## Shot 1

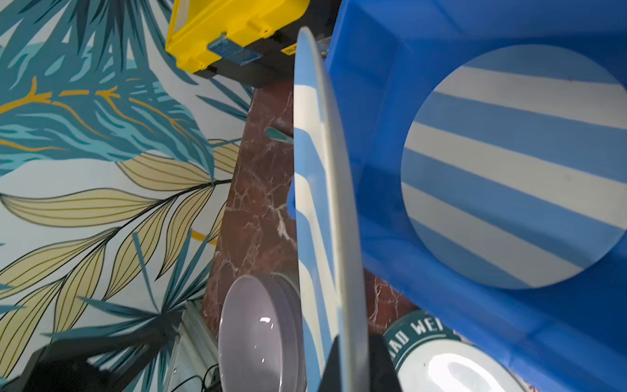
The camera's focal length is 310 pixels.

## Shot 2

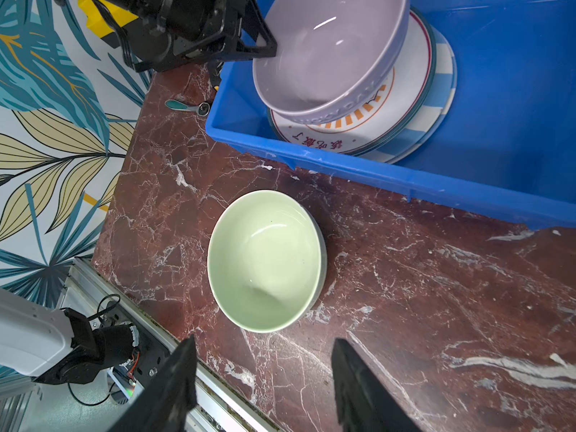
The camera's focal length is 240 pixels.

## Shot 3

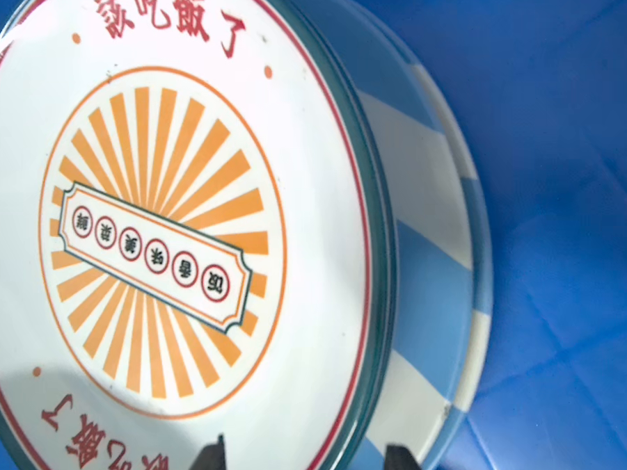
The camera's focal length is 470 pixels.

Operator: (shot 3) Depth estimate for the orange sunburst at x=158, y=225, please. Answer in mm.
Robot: About 178 millimeters.
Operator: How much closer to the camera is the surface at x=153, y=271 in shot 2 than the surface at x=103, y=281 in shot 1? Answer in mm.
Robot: 247 millimeters.
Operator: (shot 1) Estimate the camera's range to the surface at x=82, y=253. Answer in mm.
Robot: About 669 millimeters.
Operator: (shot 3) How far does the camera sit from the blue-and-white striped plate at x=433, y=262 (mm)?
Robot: About 138 millimeters.
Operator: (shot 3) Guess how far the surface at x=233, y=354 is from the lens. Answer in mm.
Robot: About 167 millimeters.
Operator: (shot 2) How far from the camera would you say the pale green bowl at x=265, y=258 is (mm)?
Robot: About 356 millimeters.
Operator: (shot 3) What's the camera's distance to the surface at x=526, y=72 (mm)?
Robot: About 138 millimeters.
